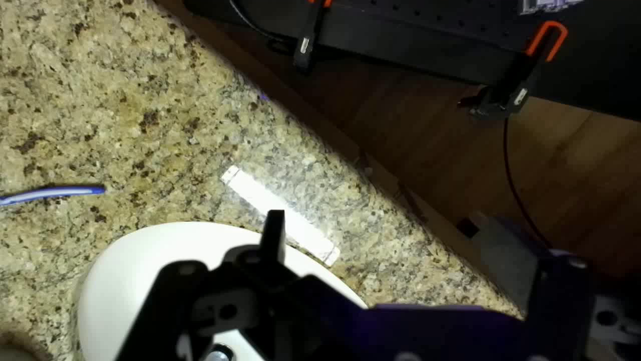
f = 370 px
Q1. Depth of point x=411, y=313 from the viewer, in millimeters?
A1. 95 millimeters

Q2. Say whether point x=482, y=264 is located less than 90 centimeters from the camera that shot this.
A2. yep

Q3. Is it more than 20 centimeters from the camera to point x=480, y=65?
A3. yep

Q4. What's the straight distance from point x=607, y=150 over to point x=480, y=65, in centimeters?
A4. 109.3 centimeters

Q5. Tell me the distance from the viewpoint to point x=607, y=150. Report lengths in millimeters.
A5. 1219 millimeters

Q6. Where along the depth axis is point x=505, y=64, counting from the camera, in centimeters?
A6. 43.3 centimeters

